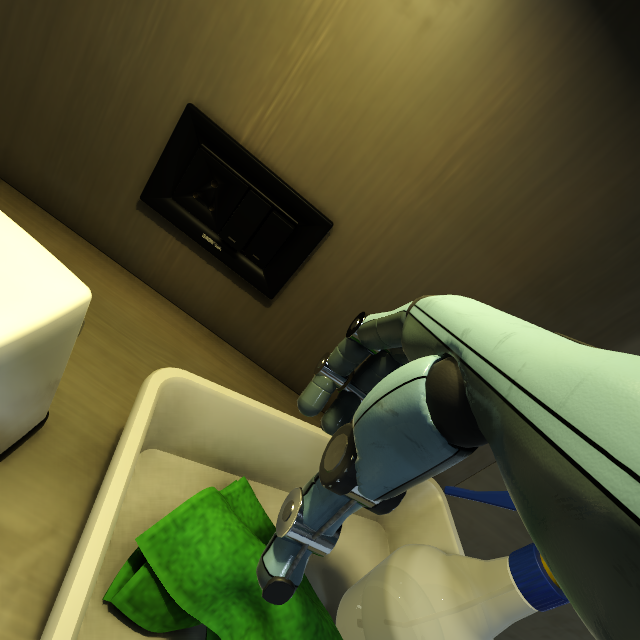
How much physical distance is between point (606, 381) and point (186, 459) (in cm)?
32.9

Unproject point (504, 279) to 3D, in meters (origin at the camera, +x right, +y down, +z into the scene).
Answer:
(0.179, -0.039, 0.384)

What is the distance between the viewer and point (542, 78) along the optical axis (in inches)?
12.06

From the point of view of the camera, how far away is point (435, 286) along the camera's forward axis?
0.398m

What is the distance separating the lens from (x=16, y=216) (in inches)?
15.65

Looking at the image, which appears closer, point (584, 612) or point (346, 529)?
point (584, 612)

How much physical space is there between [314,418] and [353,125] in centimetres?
32.2

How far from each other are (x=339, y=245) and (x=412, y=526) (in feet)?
0.976

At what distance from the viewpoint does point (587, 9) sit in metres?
0.284

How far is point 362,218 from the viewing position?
1.241 feet

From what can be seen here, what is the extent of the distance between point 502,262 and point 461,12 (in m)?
0.205

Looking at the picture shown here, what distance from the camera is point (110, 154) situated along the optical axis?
388mm

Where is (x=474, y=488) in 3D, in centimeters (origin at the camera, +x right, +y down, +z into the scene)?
(20.3, 22.1, 51.8)

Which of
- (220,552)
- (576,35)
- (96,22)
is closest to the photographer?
(220,552)

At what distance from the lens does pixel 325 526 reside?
0.136 m

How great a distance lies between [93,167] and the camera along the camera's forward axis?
397 mm

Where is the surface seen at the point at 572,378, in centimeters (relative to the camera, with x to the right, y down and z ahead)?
(4.4, 1.0, 6.8)

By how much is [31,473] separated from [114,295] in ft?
0.647

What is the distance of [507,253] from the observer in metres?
0.372

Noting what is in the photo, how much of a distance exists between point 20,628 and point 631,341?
52.3 centimetres

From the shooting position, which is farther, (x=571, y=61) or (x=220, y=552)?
(x=571, y=61)

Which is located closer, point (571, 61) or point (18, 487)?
point (18, 487)

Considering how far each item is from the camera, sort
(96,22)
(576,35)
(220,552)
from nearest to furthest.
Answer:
(220,552)
(576,35)
(96,22)
